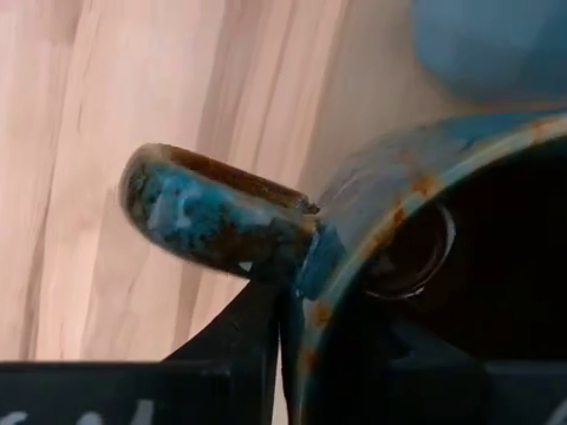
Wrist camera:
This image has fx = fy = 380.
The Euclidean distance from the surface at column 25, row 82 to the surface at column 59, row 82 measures 0.03 meters.
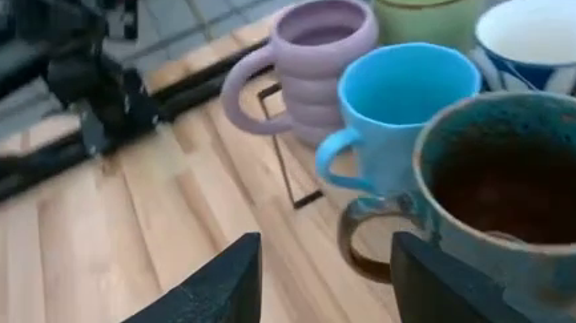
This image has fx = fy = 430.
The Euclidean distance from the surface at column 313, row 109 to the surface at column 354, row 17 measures 0.08 meters.
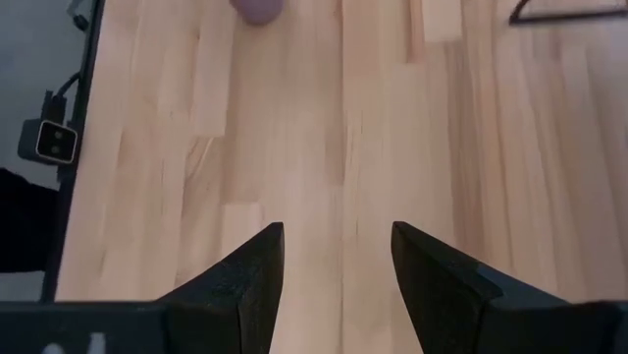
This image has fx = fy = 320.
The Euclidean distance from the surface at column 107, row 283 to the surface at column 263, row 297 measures 0.37 meters.
